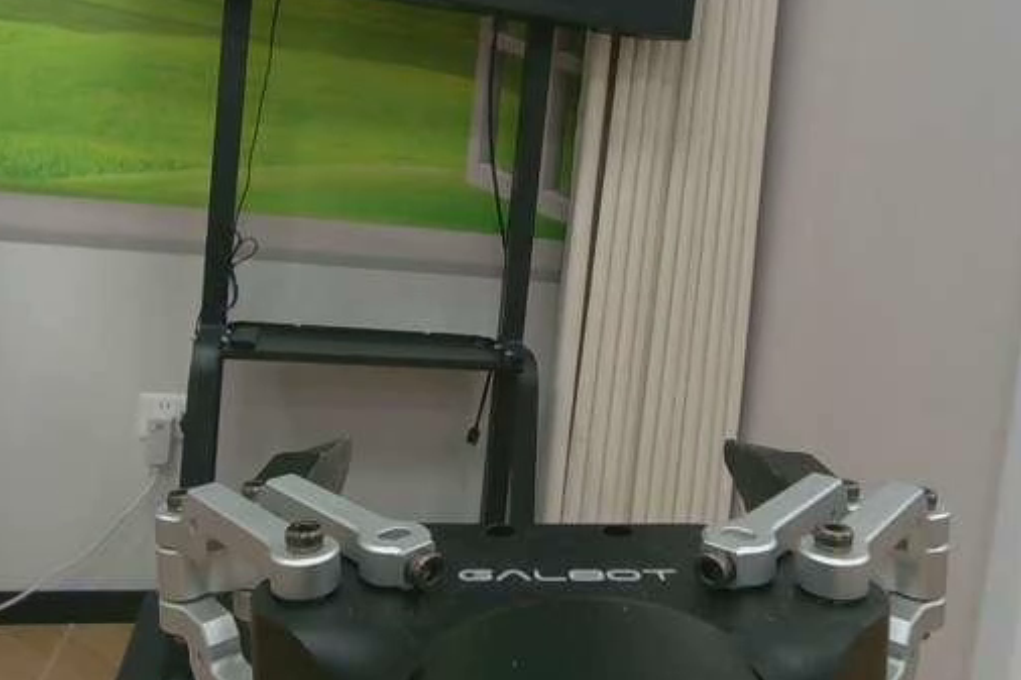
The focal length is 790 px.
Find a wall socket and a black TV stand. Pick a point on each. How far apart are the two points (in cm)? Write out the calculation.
Wall socket: pixel (158, 408), depth ≈ 141.6 cm
Black TV stand: pixel (224, 340), depth ≈ 124.0 cm
Offset across the image ≈ 22.9 cm
Depth offset = 141.6 - 124.0 = 17.6 cm
Distance = √(offset across the image² + depth offset²) = √(22.9² + 17.6²) = 28.9 cm
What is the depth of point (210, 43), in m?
1.371
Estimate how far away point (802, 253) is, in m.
1.397
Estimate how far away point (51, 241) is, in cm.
135.5
